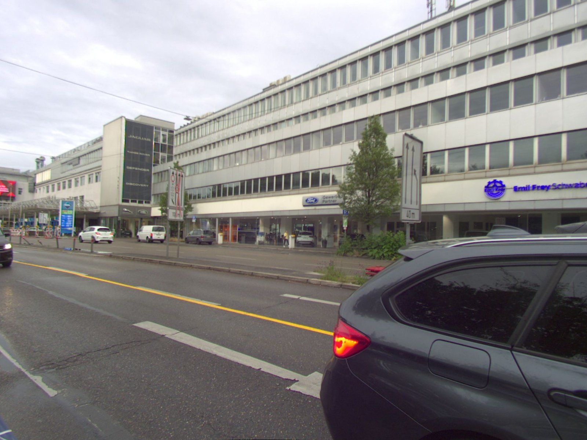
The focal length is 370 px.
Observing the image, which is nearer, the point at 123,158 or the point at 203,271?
the point at 203,271

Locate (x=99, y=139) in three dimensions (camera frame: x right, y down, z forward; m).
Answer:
(-35.53, -14.28, 64.36)

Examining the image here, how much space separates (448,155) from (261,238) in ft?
71.5

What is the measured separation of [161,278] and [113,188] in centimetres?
5482

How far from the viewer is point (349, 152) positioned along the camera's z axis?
3100cm

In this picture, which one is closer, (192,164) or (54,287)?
(54,287)

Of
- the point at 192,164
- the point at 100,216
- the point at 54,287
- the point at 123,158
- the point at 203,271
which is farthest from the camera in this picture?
the point at 100,216

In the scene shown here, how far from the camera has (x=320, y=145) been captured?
33.6m

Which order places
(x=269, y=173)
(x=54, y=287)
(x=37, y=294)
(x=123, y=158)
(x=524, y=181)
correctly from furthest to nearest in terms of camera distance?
(x=123, y=158) → (x=269, y=173) → (x=524, y=181) → (x=54, y=287) → (x=37, y=294)

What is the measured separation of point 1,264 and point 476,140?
25.6 metres

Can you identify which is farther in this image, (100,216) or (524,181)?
(100,216)

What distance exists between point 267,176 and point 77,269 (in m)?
27.6

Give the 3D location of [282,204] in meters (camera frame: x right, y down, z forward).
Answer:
(-1.13, -1.55, 36.57)

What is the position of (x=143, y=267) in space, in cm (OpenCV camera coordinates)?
(-542, 168, 1285)

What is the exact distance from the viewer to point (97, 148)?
64477 millimetres

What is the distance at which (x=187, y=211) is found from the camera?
15.4 meters

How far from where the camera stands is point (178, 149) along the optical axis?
62.1 meters

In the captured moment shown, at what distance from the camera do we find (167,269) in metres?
12.2

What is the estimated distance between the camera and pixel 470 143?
24.3 m

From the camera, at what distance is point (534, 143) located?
22.0 metres

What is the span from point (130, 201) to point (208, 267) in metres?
51.5

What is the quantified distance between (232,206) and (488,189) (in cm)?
2730

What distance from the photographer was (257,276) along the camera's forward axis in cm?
1061
